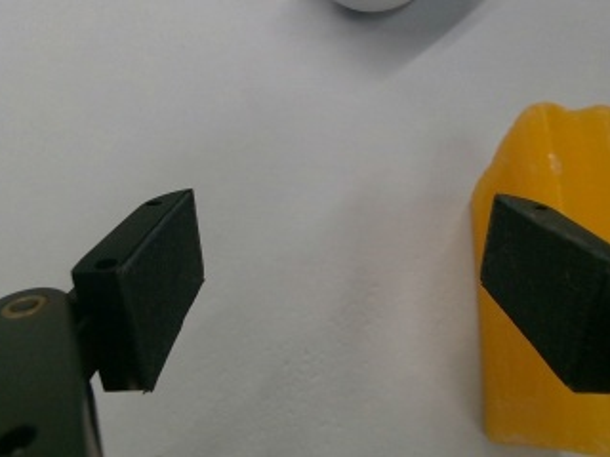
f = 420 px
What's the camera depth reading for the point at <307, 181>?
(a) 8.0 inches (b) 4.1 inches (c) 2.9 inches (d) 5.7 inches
a
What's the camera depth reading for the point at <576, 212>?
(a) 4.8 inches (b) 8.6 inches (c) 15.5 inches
a
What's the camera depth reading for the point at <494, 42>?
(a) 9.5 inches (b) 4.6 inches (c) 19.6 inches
a
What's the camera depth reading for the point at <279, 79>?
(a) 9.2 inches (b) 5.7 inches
a
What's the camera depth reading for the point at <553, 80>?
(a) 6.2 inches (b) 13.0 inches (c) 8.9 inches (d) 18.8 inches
c
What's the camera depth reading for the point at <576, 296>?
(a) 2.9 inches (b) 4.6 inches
a
